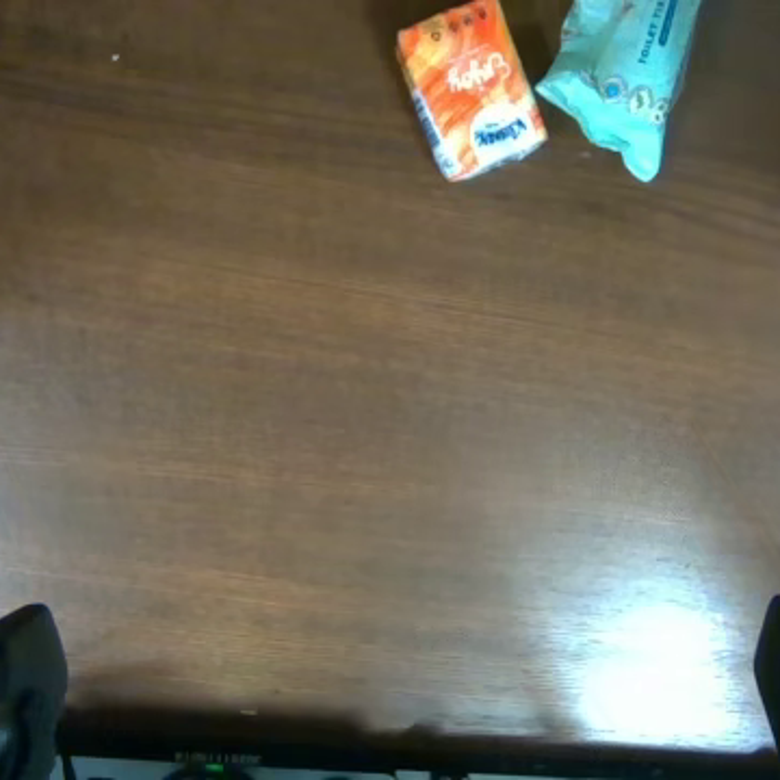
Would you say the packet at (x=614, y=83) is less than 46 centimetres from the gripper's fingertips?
Yes
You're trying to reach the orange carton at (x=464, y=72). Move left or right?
Right
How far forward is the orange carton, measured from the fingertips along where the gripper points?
30.4 centimetres
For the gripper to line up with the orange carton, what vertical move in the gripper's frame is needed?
Up by 6.1 centimetres
